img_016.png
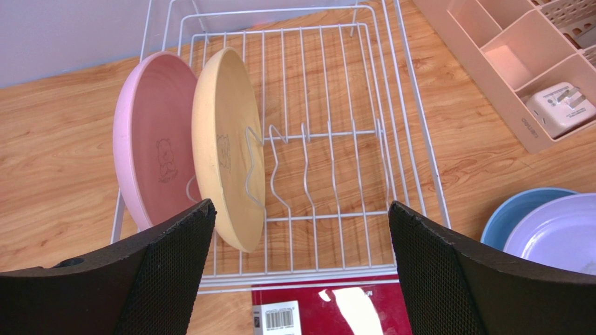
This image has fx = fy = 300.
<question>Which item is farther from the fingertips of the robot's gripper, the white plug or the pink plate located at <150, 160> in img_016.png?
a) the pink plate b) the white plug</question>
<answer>b</answer>
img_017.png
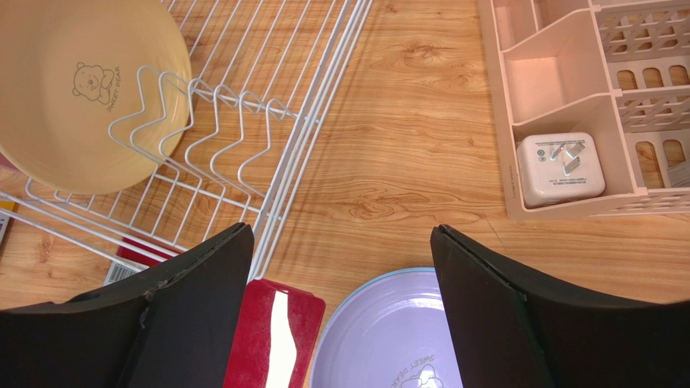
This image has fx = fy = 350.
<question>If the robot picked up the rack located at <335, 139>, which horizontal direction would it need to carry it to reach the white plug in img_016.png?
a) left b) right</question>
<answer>b</answer>
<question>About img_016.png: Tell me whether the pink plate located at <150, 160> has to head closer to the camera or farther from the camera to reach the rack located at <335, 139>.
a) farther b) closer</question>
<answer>a</answer>
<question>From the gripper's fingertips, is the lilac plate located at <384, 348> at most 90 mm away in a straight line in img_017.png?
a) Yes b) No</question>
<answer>b</answer>
